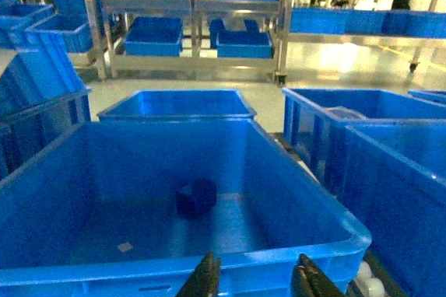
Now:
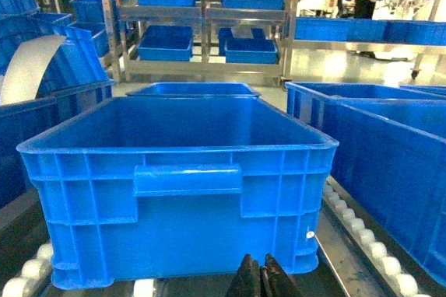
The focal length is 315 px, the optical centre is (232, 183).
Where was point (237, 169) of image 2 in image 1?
[226, 291]
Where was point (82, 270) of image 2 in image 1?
out of view
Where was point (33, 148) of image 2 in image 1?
out of view
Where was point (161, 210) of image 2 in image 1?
out of view
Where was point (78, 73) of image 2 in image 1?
[44, 86]
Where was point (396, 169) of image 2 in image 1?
[429, 231]
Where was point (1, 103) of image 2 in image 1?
out of view
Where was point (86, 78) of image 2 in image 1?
[54, 91]
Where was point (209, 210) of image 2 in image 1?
out of view
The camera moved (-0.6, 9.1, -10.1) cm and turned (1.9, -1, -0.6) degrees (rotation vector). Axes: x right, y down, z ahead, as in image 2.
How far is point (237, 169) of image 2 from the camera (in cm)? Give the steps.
Match in image 1: (226, 291)
Lens distortion: small
Without the rotation = (226, 291) rotated by (-1.9, 1, 0.6) degrees = (230, 303)
Disparity in y = 303 - 169 = 134 px
Pixels from centre = 303 - 183 = 120 px
Depth = (focal length * move down - pixels from centre * move ahead) / disparity = (315 * 9.1 - 120 * (-10.1)) / 134 = (2866.5 - (-1212)) / 134 = 4078.5 / 134 = 30.4 cm
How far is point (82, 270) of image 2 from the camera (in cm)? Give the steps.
Match in image 1: out of view, so can't triangulate
Depth by eye ≈ 33.9 cm
